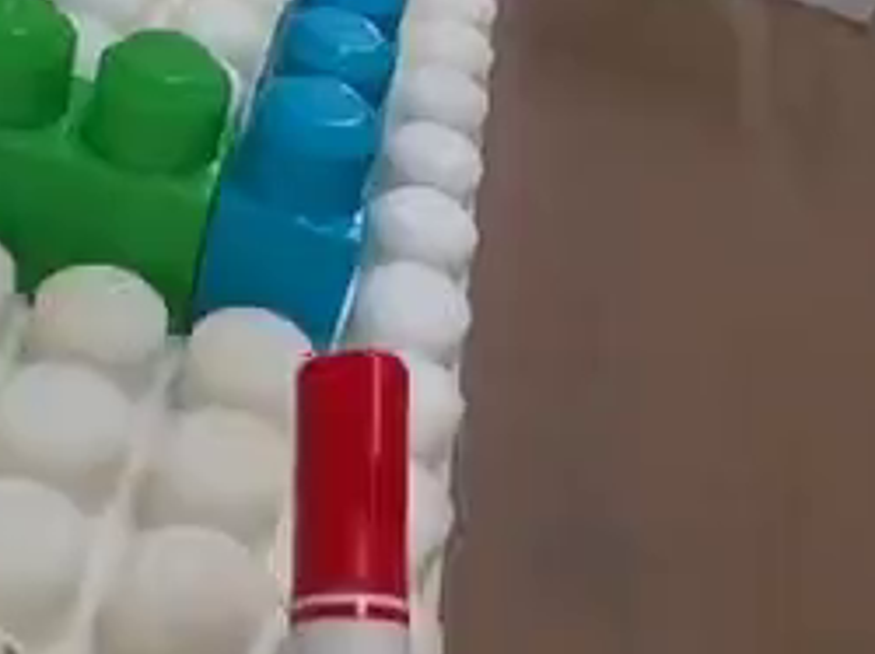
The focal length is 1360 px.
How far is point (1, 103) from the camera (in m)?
0.263
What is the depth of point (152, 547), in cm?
23.4
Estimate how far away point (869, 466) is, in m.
0.380
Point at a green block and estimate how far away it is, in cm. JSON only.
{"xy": [85, 173], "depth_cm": 26.8}
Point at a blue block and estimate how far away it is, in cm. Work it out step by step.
Position in the image: (288, 208)
Opposite edges: (266, 307), (330, 78)
Span in pixels = sqrt((330 - 266)**2 + (307 - 78)**2) = 238 px
True span ~ 4.8 cm
Distance from the camera = focal length * true span / span in pixels = 1360 * 4.8 / 238 = 27.4 cm
